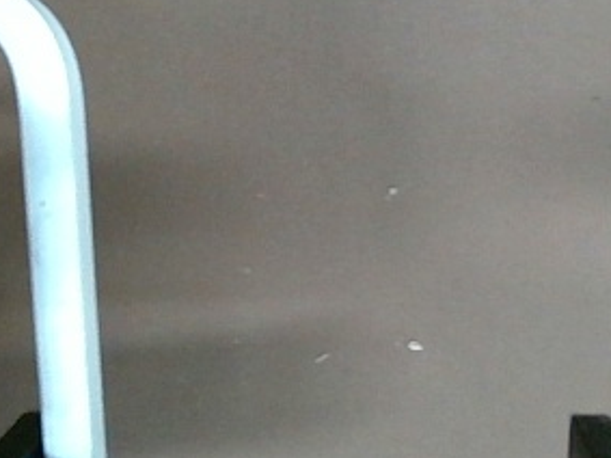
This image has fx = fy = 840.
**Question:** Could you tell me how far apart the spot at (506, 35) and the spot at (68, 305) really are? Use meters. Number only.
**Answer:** 0.191

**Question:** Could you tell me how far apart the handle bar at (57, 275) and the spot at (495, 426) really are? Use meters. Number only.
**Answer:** 0.212

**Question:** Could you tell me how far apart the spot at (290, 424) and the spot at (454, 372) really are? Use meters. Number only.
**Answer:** 0.060

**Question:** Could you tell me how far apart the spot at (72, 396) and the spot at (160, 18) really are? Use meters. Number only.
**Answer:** 0.165

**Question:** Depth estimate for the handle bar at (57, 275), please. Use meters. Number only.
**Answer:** 0.129

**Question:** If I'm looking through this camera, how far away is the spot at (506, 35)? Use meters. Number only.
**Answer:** 0.272

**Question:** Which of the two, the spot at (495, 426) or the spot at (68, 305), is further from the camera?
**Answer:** spot at (495, 426)

